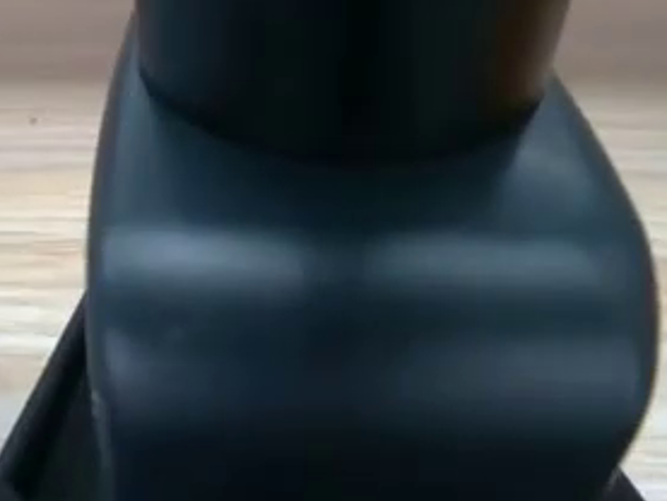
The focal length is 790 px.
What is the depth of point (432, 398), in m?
0.05
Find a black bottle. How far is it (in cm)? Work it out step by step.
Location: (374, 314)
Edges: (90, 254), (648, 254)
Size in pixels = 648 - 90 = 558 px
Actual size ≈ 3.9 cm
Depth = focal length · actual size / size in pixels = 790 · 3.9 / 558 = 5.5 cm
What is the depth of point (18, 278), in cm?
22.2
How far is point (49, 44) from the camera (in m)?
0.34
